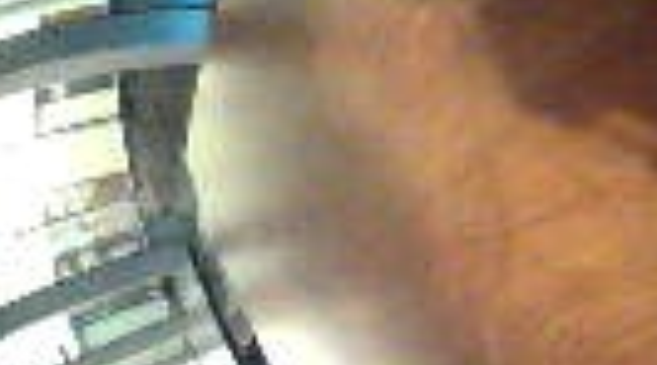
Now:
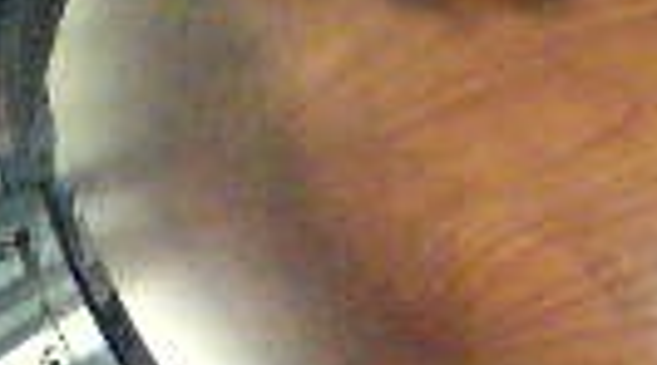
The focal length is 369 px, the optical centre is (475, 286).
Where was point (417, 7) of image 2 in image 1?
[531, 112]
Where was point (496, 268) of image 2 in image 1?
[619, 356]
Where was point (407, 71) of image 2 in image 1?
[528, 173]
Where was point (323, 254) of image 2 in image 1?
[458, 333]
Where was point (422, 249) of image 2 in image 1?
[549, 334]
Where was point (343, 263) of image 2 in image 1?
[475, 343]
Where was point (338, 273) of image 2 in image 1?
[471, 351]
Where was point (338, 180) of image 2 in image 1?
[470, 269]
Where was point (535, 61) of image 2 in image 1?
[648, 159]
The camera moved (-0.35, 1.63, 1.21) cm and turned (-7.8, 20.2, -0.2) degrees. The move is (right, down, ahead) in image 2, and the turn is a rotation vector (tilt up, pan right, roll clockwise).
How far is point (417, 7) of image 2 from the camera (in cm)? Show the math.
In image 1: (531, 112)
Lens distortion: too large to triangulate
Estimated depth ≈ 12.1 cm
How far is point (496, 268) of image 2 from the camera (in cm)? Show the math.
In image 1: (619, 356)
Lens distortion: too large to triangulate
Estimated depth ≈ 15.8 cm
